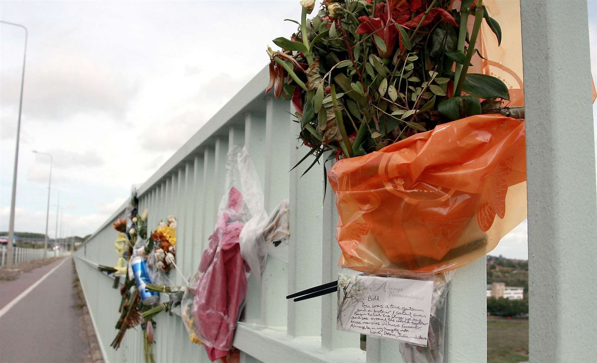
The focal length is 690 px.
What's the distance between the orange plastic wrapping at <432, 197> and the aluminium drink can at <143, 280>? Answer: About 4.1 ft.
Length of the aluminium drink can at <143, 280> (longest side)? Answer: About 0.5 ft.
